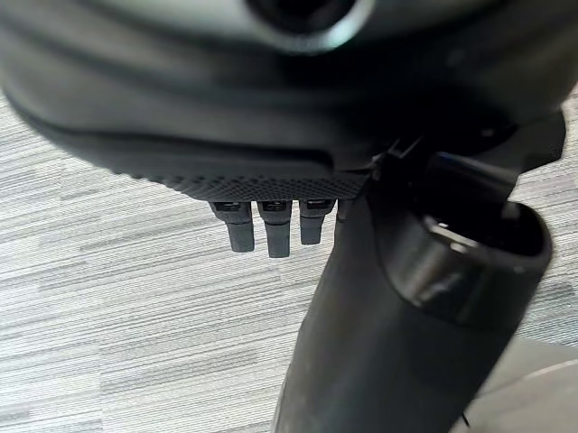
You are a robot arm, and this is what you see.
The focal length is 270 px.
Operator: What's the range from the camera to the surface at (x=179, y=352)?
Robot: 0.600 m.
Operator: What's the range from the camera to the surface at (x=44, y=260)?
Robot: 0.652 m.
Operator: What's the range from the camera to the surface at (x=279, y=219)?
Robot: 0.139 m.
Operator: What's the range from the camera to the surface at (x=543, y=234)?
Robot: 0.060 m.
Operator: What's the range from the camera to the surface at (x=85, y=405)?
Robot: 0.612 m.
